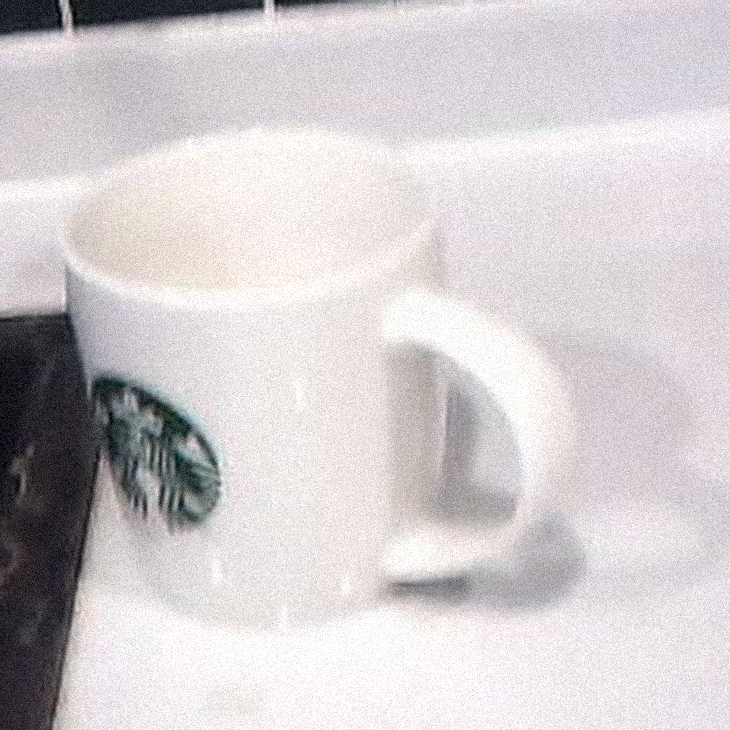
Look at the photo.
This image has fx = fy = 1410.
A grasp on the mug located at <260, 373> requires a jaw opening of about 9.2 cm.
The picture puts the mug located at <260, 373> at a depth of 28.9 cm.
